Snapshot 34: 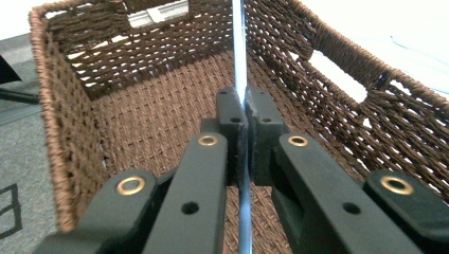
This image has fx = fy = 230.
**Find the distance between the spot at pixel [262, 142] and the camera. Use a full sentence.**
Along the camera's viewing axis, the spot at pixel [262, 142] is 8.6 cm out.

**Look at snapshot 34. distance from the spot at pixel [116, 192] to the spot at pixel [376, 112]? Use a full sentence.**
In the real scene, the spot at pixel [116, 192] and the spot at pixel [376, 112] are separated by 23.6 cm, point to point.

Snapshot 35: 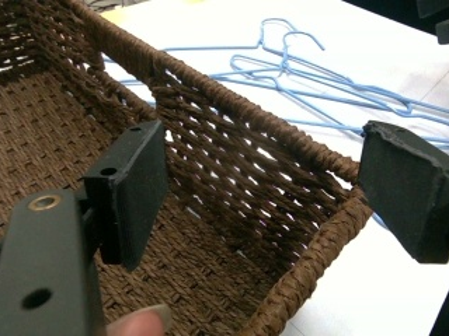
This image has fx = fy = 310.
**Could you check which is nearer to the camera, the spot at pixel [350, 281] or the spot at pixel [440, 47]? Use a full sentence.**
Between the spot at pixel [350, 281] and the spot at pixel [440, 47], the one closer to the camera is the spot at pixel [350, 281].

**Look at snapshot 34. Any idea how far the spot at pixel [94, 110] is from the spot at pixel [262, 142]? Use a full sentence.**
From the spot at pixel [94, 110] to the spot at pixel [262, 142] it is 27.7 cm.

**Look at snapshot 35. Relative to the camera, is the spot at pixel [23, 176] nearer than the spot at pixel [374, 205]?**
No

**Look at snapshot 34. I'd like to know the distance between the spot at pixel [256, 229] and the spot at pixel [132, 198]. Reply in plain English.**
Straight-line distance, the spot at pixel [256, 229] to the spot at pixel [132, 198]: 18.7 cm.

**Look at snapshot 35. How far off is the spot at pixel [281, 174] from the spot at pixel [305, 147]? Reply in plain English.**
Straight-line distance, the spot at pixel [305, 147] to the spot at pixel [281, 174]: 2.5 cm.

